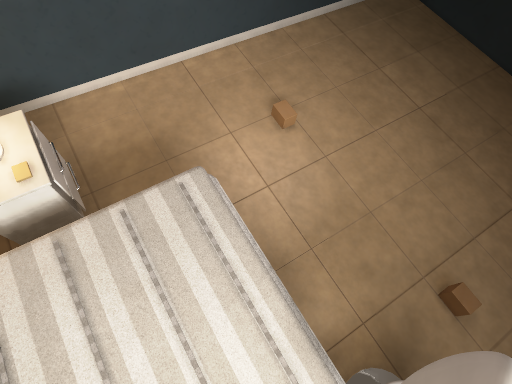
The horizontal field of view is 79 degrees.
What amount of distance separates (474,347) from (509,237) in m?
1.013

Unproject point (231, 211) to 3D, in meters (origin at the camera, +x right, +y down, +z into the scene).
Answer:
(-0.147, 0.117, 1.850)

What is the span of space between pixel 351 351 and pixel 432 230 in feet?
3.946

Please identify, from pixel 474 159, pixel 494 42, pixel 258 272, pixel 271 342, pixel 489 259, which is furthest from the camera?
pixel 494 42

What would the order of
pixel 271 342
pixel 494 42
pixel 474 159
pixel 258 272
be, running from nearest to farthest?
pixel 271 342 < pixel 258 272 < pixel 474 159 < pixel 494 42

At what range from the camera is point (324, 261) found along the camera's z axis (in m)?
2.340

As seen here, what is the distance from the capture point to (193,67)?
3.104 metres

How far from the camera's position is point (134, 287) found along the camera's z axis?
151.6cm

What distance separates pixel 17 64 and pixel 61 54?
1.020 feet

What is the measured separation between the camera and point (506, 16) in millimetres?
3331

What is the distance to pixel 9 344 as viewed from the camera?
1.361 m

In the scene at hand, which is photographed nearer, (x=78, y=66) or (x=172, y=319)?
(x=172, y=319)

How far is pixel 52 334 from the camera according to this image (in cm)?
139.4

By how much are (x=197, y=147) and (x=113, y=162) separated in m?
0.693

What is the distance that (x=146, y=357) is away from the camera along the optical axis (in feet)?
4.560

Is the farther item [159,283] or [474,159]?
[474,159]

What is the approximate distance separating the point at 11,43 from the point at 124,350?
89.02 inches

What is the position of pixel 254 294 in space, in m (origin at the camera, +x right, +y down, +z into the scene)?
(-0.008, 0.516, 1.557)

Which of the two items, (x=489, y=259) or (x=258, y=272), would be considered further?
(x=489, y=259)

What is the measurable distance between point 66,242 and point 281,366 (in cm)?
122.6

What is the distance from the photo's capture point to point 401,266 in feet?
7.813

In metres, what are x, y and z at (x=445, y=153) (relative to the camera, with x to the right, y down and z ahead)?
(1.792, -0.364, 2.925)

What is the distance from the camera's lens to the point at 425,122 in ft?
10.095
